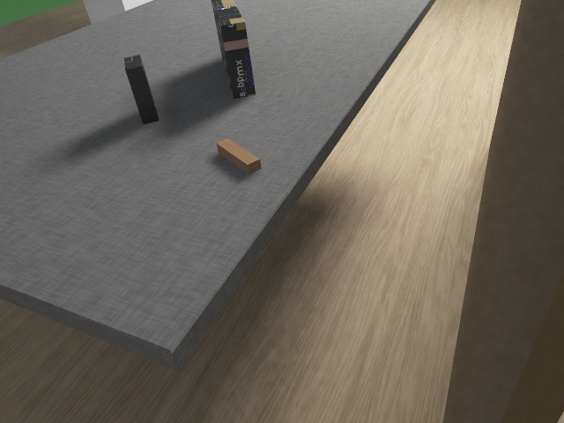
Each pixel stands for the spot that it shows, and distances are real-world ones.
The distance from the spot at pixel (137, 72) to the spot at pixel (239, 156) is 0.247 metres.
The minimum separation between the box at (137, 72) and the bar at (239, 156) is 0.175 metres.
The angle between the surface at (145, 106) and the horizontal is 90°.
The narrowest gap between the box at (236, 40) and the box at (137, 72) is 0.137 metres.
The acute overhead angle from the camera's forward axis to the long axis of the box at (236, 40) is 7°.
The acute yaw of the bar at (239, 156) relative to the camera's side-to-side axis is 54°.
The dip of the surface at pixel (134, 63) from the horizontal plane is 1°.
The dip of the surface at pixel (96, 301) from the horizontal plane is 0°.
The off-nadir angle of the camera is 53°.
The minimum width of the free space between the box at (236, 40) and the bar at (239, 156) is 0.181 metres.
